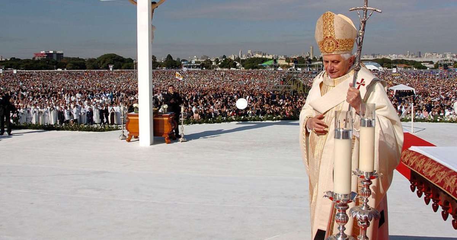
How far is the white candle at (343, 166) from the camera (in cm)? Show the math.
Edges: (343, 139), (342, 194)
Actual size: about 23.2 cm
Size in the image = sqrt((343 - 342)^2 + (194 - 139)^2) = 55 px
Focal length: about 440 px
Distance = focal length * actual size / size in the image = 440 * 23.2 / 55 = 185.6 cm
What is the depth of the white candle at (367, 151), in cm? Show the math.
Edges: (367, 127), (366, 171)
Actual size: about 21.6 cm
Size in the image = sqrt((367 - 366)^2 + (171 - 127)^2) = 44 px
Distance = focal length * actual size / size in the image = 440 * 21.6 / 44 = 216.0 cm
